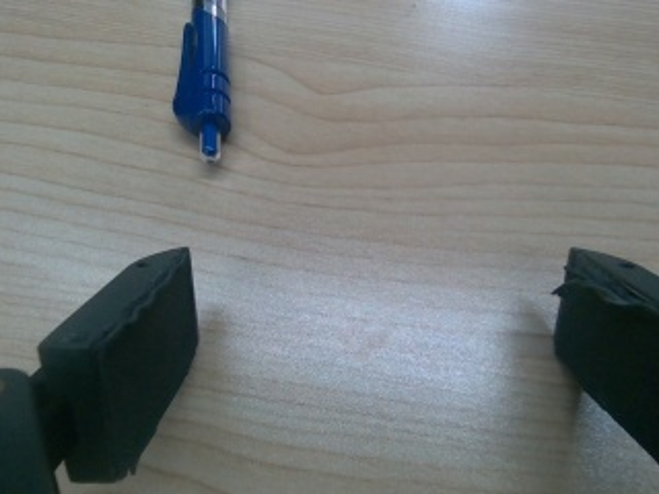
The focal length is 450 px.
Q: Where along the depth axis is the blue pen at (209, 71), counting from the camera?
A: Roughly 13.1 cm from the viewpoint.
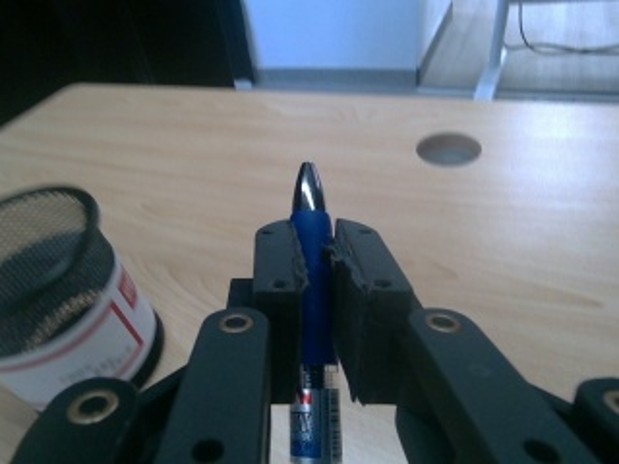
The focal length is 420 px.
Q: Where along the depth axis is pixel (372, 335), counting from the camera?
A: Roughly 7.4 cm from the viewpoint.
